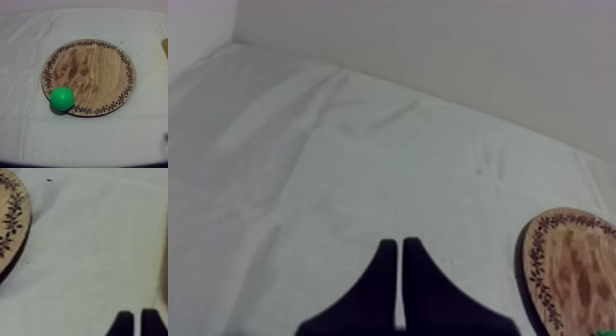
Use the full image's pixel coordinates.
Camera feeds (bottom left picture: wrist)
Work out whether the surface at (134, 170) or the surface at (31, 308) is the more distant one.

surface at (134, 170)

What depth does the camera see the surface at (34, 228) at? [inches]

15.6

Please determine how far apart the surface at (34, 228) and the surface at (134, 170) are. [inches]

7.2

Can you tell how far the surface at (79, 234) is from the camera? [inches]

15.3

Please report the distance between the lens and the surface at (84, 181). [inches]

18.1

